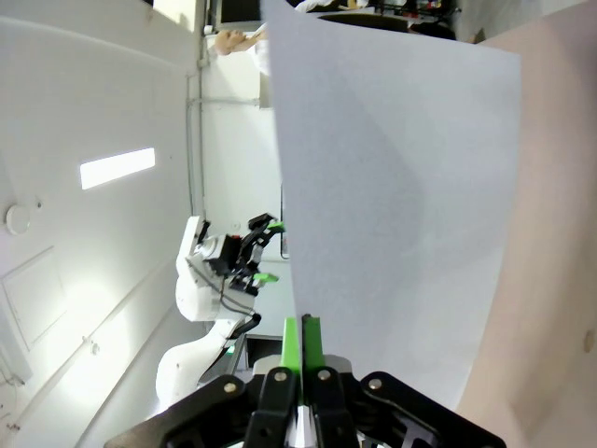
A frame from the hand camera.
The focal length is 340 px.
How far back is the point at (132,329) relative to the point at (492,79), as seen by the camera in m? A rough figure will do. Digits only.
2.6

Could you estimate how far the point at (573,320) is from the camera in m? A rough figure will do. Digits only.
0.2

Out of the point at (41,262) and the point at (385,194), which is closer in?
point at (385,194)

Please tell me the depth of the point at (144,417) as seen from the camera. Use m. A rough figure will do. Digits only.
2.7

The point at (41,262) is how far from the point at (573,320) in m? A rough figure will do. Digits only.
2.3

